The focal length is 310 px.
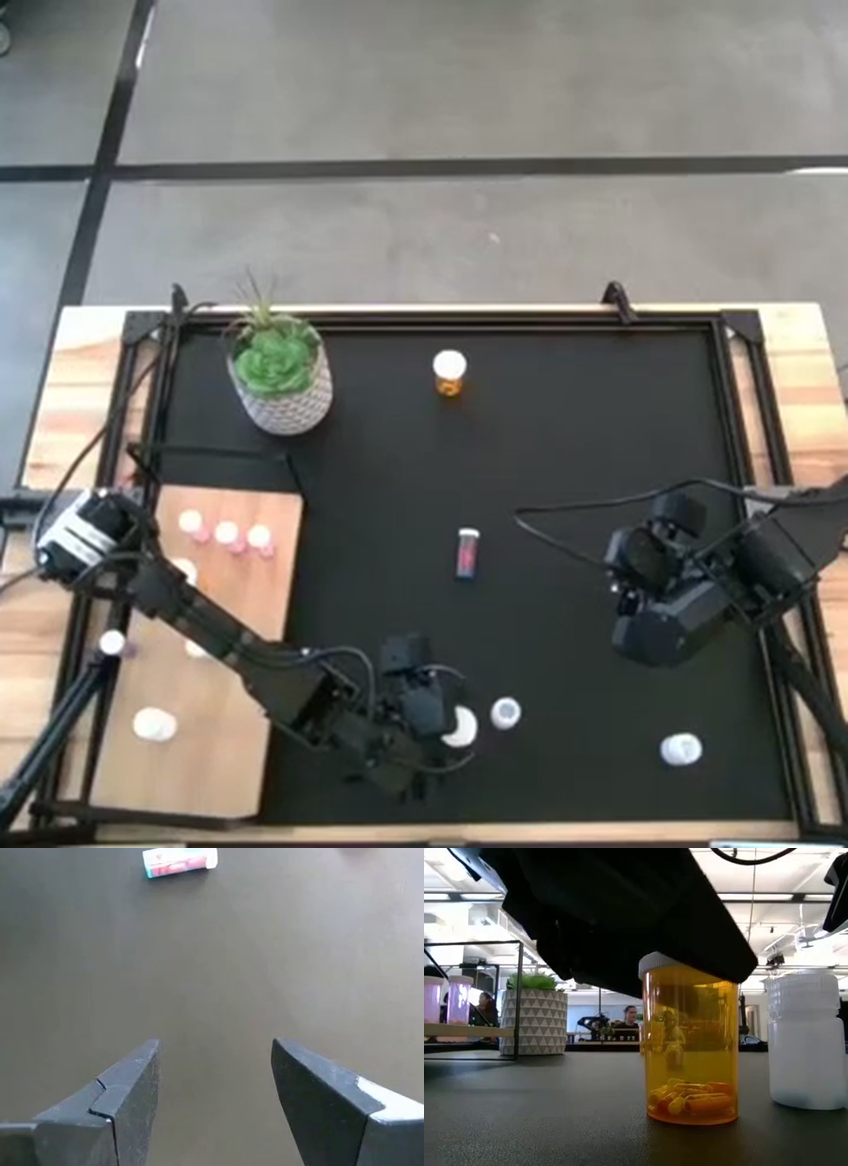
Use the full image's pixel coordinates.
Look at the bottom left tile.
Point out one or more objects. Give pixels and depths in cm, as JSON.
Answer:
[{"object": "tipped pink bottle", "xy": [180, 857], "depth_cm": 26.2}]

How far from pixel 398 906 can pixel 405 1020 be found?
115 mm

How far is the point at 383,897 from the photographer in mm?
314

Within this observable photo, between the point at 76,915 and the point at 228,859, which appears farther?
the point at 228,859

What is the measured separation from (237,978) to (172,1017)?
0.217 ft

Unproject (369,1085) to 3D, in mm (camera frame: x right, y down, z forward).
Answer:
(36, 18, 72)

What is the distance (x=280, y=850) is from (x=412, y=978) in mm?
178

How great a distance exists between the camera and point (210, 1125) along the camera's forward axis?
246 mm

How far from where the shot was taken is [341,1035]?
0.279 meters

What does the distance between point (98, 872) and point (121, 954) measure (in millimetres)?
80

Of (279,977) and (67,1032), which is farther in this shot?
(279,977)

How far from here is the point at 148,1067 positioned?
0.084 meters

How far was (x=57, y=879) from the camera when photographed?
10.18 inches

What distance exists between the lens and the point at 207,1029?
10.19 inches

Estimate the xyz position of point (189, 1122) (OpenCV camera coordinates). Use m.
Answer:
(-0.018, 0.091, 0.243)

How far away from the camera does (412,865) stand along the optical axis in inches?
12.91

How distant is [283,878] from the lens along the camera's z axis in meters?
0.298

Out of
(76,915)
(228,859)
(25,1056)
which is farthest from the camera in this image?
(228,859)
